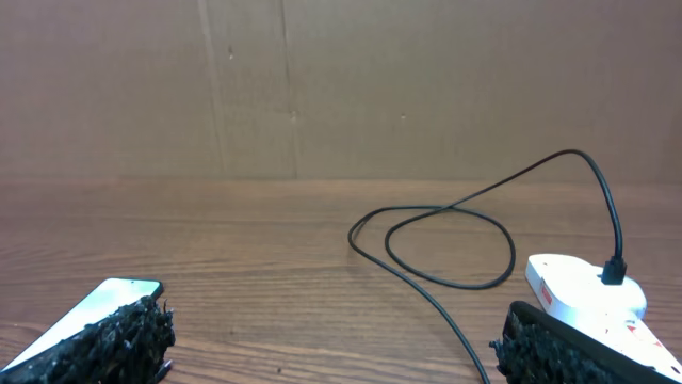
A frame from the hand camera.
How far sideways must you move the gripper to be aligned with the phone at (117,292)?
left 242 mm

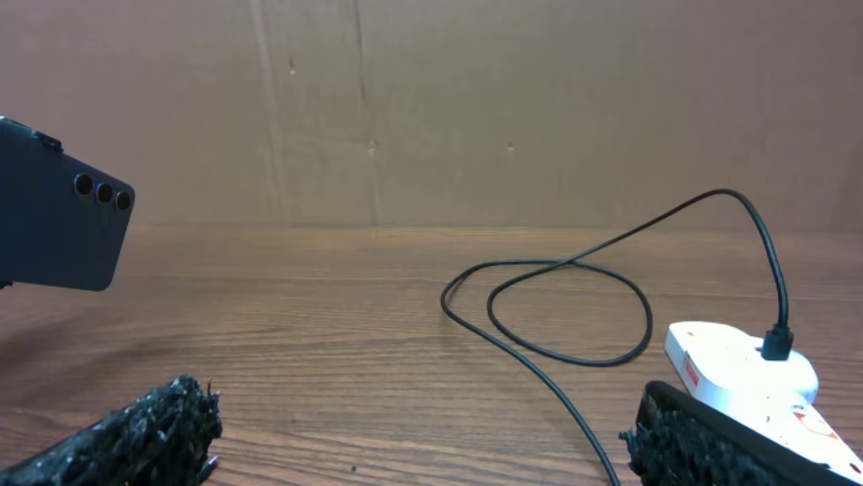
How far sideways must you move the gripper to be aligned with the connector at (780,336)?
right 238 mm

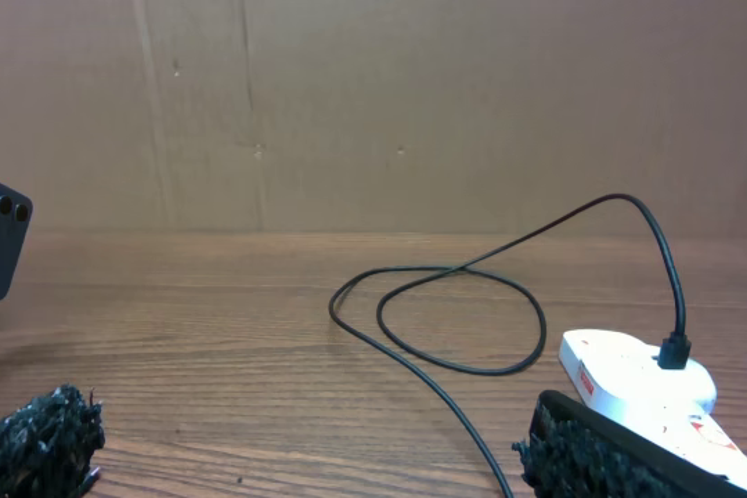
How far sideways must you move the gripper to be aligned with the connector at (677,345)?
right 238 mm

